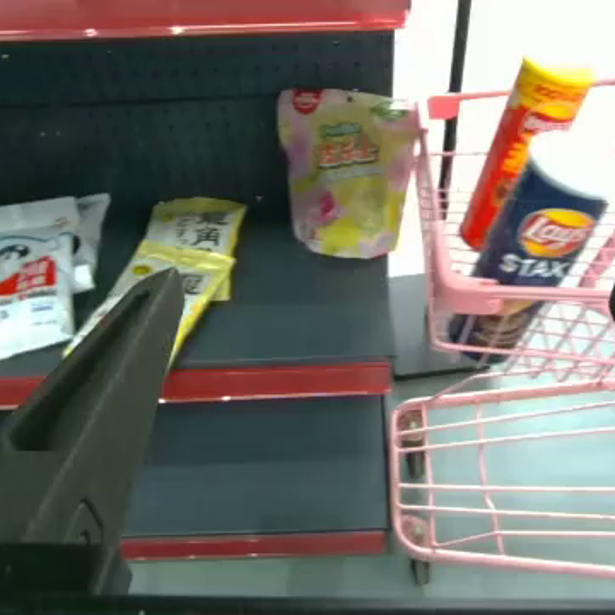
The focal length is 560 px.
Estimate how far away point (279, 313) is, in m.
0.695
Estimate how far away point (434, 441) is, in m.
1.136
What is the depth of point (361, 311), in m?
0.693
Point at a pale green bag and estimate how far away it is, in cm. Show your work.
Position in the image: (345, 171)
Opposite edges: (350, 91), (350, 257)
Size in pixels = 257 − 91 = 166 px
Actual size ≈ 20.4 cm
Depth = focal length × actual size / size in pixels = 560 × 20.4 / 166 = 68.8 cm
